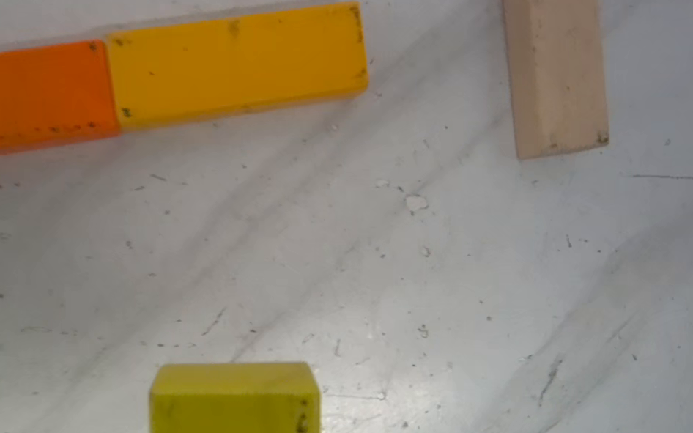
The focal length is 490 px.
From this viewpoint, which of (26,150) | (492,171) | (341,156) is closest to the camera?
(26,150)

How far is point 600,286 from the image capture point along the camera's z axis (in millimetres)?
230

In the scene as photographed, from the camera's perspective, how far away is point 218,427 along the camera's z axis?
0.075m

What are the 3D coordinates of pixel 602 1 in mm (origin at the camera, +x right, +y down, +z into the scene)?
(97, -79, 234)

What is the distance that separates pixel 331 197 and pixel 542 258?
0.294 ft

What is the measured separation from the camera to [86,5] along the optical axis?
16.4 centimetres

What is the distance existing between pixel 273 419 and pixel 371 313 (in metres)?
0.120

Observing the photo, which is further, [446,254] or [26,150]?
[446,254]

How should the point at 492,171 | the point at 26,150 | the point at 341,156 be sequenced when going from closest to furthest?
1. the point at 26,150
2. the point at 341,156
3. the point at 492,171

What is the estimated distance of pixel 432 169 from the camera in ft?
0.675

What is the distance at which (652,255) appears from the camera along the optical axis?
23.9 centimetres

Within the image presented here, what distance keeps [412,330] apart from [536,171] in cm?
7.7

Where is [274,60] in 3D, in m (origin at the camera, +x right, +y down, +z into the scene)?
(-0.026, -0.050, 0.173)

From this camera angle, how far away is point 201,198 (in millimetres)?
175

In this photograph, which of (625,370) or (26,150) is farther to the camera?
(625,370)

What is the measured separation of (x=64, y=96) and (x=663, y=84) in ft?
0.771

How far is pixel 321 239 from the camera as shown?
0.622 feet

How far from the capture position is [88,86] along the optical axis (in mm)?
151

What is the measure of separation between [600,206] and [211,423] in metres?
0.199

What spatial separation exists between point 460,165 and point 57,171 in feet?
0.497

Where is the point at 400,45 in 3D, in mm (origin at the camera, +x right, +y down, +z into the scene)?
(18, -60, 203)

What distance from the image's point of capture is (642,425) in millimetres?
236

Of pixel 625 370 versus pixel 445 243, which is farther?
pixel 625 370
